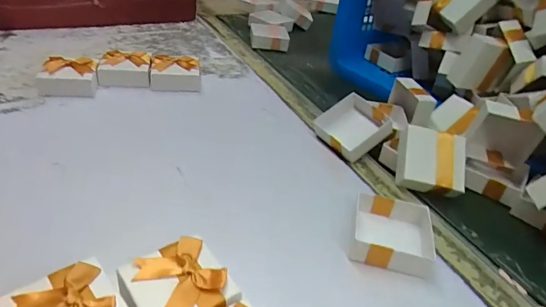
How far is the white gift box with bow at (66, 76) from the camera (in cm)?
57.6
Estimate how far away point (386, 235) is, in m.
0.379
